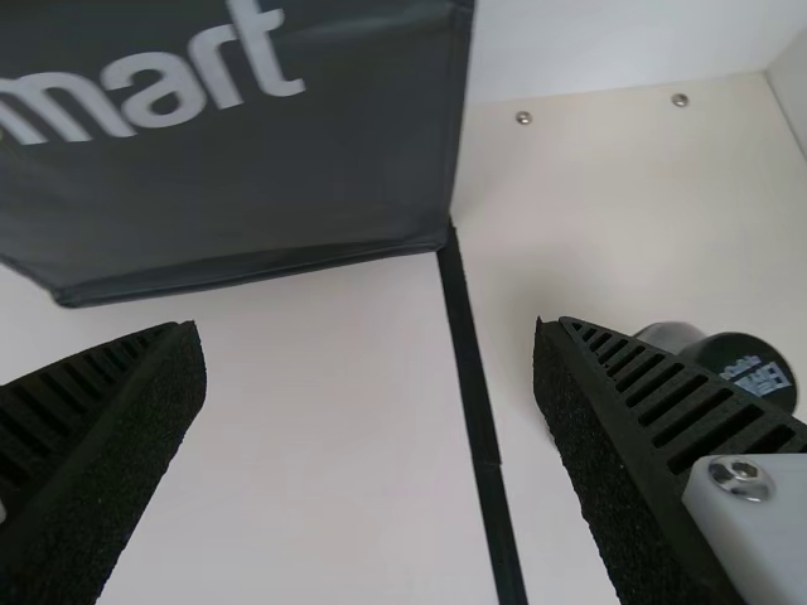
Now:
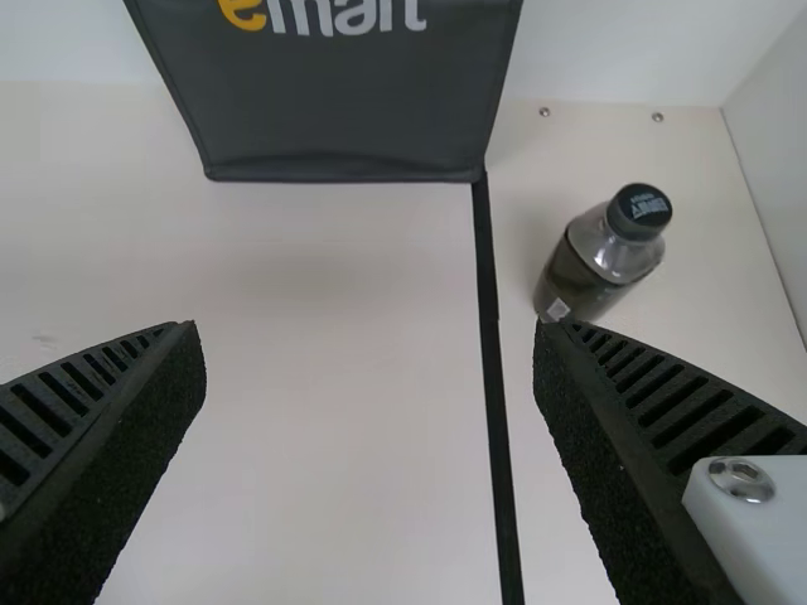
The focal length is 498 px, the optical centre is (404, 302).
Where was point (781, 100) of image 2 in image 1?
out of view
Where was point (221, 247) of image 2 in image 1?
hidden
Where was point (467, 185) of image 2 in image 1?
[430, 254]
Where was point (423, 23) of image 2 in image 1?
[296, 83]
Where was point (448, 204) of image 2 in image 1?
[406, 283]
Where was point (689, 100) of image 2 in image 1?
[720, 68]
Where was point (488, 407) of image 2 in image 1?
out of view
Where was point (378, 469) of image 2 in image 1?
out of view
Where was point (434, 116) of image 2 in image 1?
[360, 192]
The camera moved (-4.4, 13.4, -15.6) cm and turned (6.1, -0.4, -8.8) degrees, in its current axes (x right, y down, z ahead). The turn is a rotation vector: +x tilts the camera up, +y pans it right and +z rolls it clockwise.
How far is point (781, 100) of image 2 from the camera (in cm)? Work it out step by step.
In image 1: out of view, so can't triangulate
Depth ≈ 51.6 cm
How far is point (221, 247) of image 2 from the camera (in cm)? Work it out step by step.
In image 1: hidden, so can't triangulate
Depth ≈ 49.2 cm
